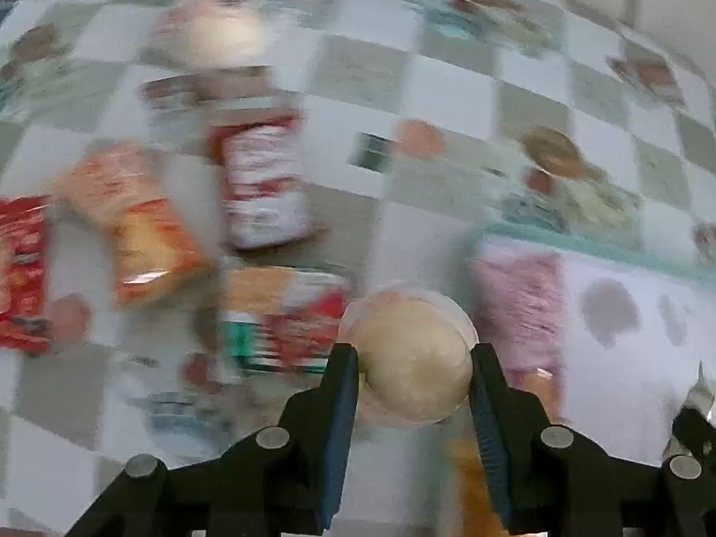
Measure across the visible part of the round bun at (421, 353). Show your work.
Real size: about 2.9 cm
Endpoints: (365, 382), (461, 334)
Apparent size = sqrt((461 - 365)^2 + (382 - 334)^2) = 107 px
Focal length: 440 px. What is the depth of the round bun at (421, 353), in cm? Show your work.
Depth = focal length * real size / apparent size = 440 * 2.9 / 107 = 11.9 cm
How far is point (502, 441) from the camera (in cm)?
7.9
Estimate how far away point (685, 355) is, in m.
0.281
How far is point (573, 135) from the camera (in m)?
0.317
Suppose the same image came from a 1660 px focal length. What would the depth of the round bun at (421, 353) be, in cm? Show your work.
Depth = focal length * real size / apparent size = 1660 * 2.9 / 107 = 45.0 cm
